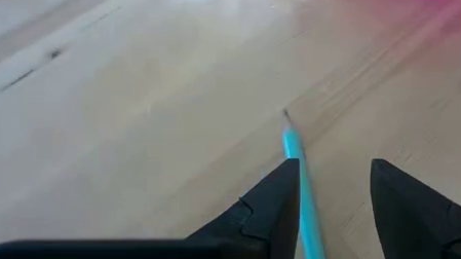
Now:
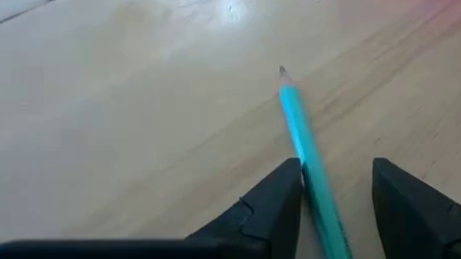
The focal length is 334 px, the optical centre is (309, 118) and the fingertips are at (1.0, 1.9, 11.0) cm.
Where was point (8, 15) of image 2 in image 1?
[17, 77]
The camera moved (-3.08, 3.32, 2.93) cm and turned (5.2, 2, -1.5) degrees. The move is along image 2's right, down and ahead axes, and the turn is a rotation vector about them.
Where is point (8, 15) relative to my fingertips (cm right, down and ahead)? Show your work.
Same point in image 1: (17, 77)
Lens distortion: small
With the camera's turn undone = (17, 77) rotated by (-5.2, -2, 1.5) degrees = (-1, 99)
Disparity in y = 99 - 15 = 84 px
Pixels from centre = 99 - 118 = -19 px
Depth = (focal length * move down - pixels from centre * move ahead) / disparity = (334 * 3.32 - (-19) * 2.93) / 84 = (1108.88 - (-55.67)) / 84 = 1164.55 / 84 = 13.9 cm
Right of the camera: about -12.7 cm
Down from the camera: about -4.3 cm
From the fingertips = (right, down, depth) - fingertips = (-12.7, -4.3, 13.9) - (1.0, 1.9, 11.0) = (-13.7, -6.2, 2.9) cm
Would the fingertips close on that exact spot? no
